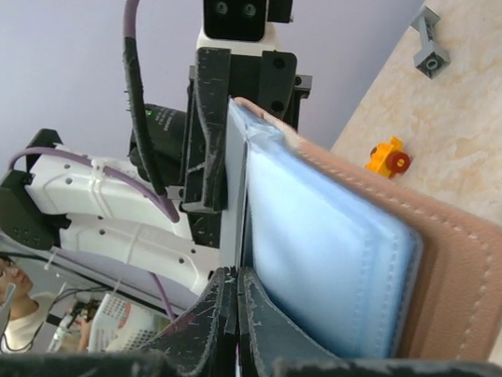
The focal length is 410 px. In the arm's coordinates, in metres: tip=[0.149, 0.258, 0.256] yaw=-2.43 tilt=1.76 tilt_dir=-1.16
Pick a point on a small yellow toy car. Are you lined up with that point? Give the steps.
Small yellow toy car: at (391, 160)
Where the gripper would land, going straight down: right of the picture
Error right in the picture ≈ 0.019 m (measured parallel to the ground, though from here the point appears left of the landing spot)
Error up in the picture ≈ 0.364 m
Picture right, in the arm's axes = (cos(yaw), sin(yaw)) = (cos(-2.43), sin(-2.43)) = (-0.757, -0.653)
Picture up, in the arm's axes = (-sin(yaw), cos(yaw)) = (0.653, -0.757)
Move = error right × picture right + error up × picture up = 0.019 × (-0.757, -0.653) + 0.364 × (0.653, -0.757) = (0.223, -0.288) m
New position = tip + move = (0.149, 0.258) + (0.223, -0.288) = (0.372, -0.030) m
Distance to move = √(0.223² + (-0.288)²) = 0.364 m
Lined up (within 0.02 m)? 0.364 ≥ 0.02, so no
